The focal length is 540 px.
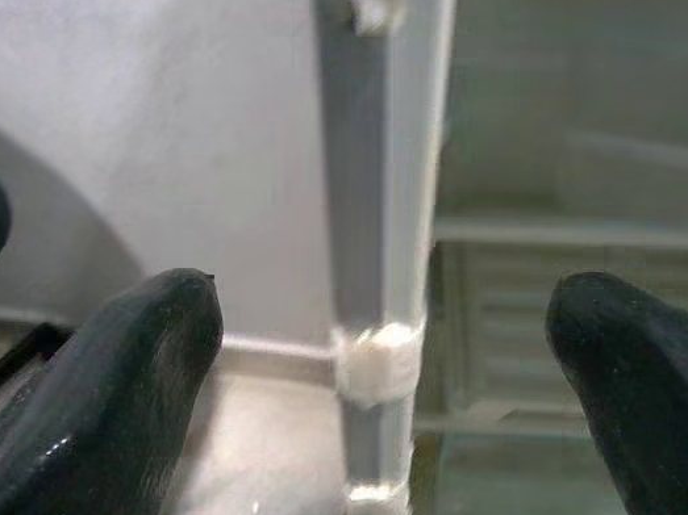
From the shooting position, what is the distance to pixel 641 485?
2.90 inches

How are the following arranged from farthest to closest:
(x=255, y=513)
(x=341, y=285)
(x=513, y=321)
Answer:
(x=255, y=513)
(x=513, y=321)
(x=341, y=285)

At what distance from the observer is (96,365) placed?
0.212 feet

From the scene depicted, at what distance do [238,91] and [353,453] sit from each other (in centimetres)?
49.3

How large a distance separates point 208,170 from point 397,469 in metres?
0.537

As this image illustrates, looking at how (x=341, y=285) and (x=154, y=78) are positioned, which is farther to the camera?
(x=154, y=78)

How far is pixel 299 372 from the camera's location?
92.8cm

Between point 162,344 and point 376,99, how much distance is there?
95mm

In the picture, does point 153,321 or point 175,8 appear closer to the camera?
point 153,321

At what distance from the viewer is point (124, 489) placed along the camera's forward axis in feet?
0.218

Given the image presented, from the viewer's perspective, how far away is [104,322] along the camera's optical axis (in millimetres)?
73

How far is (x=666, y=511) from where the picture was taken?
0.068 metres

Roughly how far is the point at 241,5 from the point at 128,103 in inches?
8.11

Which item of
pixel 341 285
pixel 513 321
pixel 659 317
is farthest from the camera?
pixel 513 321

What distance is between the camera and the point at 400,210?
172mm

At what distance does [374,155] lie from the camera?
0.156 metres

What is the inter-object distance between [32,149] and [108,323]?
814 mm

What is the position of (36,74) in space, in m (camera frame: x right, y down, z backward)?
(-0.388, -0.231, -0.676)

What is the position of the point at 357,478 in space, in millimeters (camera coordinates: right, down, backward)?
(7, 118, -279)

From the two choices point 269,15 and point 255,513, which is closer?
point 269,15

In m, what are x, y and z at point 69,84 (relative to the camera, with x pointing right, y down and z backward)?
(-0.347, -0.218, -0.676)

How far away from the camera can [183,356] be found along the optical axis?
8.4 cm

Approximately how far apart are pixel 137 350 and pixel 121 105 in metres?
0.695
